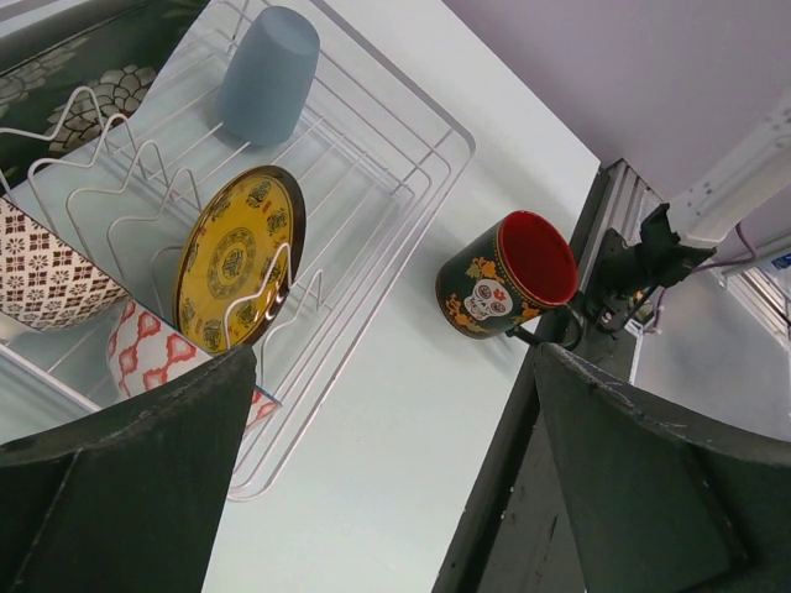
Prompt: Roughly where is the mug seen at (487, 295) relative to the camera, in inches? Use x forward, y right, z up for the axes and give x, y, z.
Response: (19.0, 3.4, 0.2)

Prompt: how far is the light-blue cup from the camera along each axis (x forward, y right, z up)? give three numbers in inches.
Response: (16.6, -4.7, 7.3)

